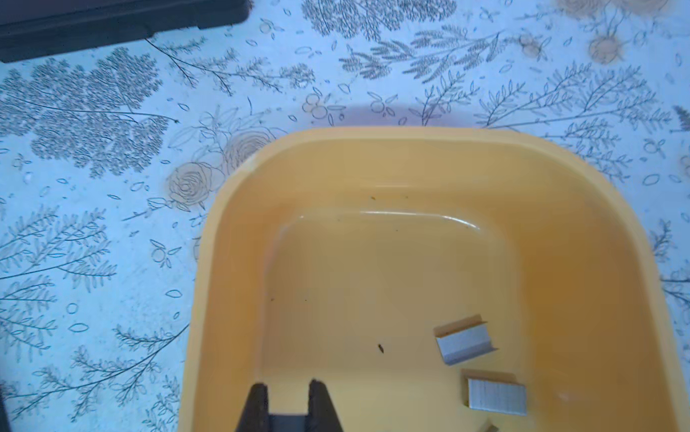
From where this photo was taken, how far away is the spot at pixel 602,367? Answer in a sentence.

The estimated depth of the spot at pixel 602,367 from the camera is 152 mm.

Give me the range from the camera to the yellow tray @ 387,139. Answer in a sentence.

Relative to the camera, the yellow tray @ 387,139 sits at a depth of 141 mm.

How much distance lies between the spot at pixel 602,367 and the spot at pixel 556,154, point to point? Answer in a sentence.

The Euclidean distance from the spot at pixel 602,367 to the spot at pixel 556,154 measures 81 mm.

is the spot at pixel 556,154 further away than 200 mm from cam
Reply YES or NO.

NO

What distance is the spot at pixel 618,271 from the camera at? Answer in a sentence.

The spot at pixel 618,271 lies at roughly 145 mm from the camera.

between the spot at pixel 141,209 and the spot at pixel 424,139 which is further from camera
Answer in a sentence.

As for the spot at pixel 141,209 and the spot at pixel 424,139, the farther away is the spot at pixel 141,209.

